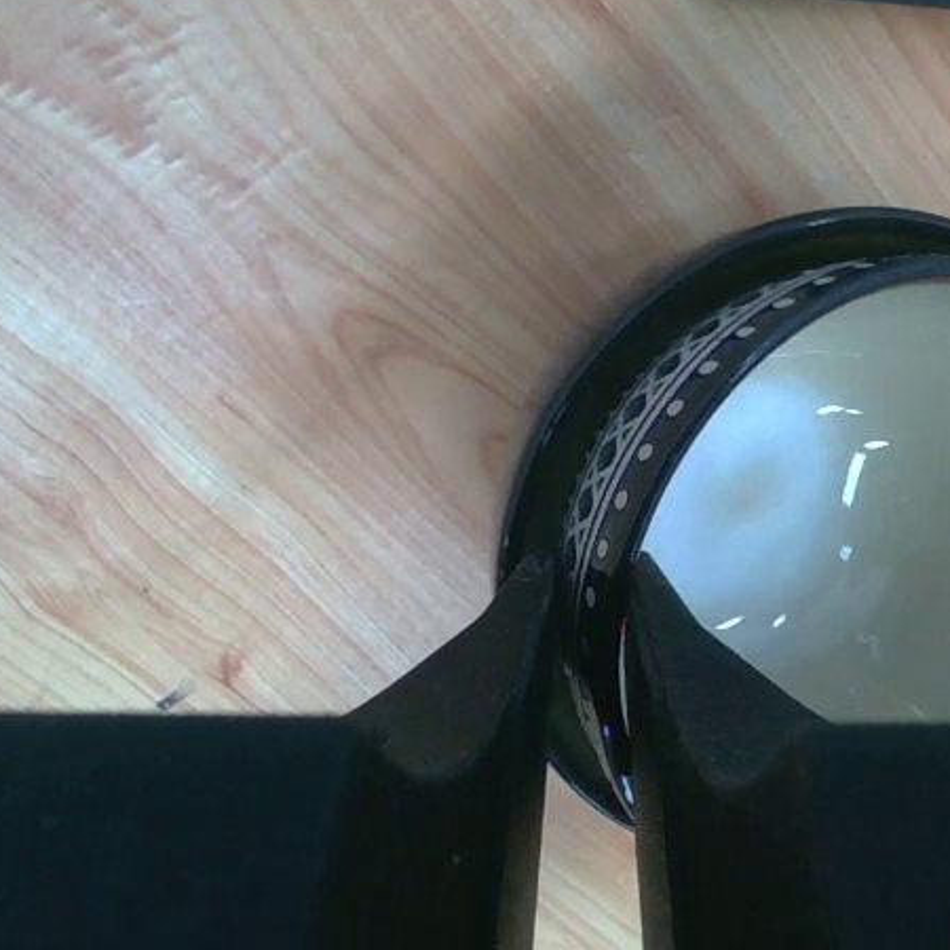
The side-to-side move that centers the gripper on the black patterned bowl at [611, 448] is 0.3cm right.
